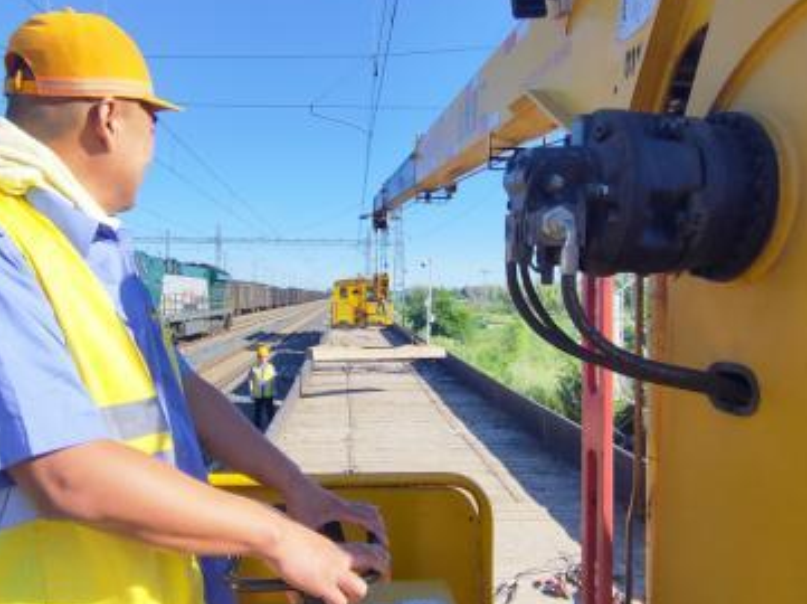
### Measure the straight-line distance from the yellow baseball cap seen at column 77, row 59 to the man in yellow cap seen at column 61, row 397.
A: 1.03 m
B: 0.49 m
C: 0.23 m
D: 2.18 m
B

